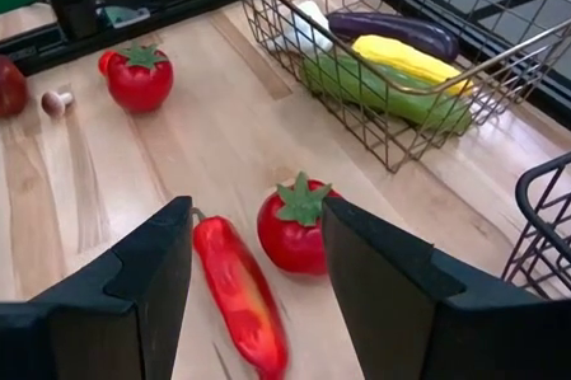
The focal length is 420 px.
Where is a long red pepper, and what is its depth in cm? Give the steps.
Location: (242, 295)
Edge pixels: (218, 308), (268, 286)
Apparent span = √((268 - 218)² + (308 - 286)²) = 55 px
Physical span ≈ 3.9 cm
Distance from the camera = focal length × physical span / apparent span = 420 × 3.9 / 55 = 29.8 cm
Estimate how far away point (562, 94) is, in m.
0.38
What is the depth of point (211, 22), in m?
0.55
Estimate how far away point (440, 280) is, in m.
0.07
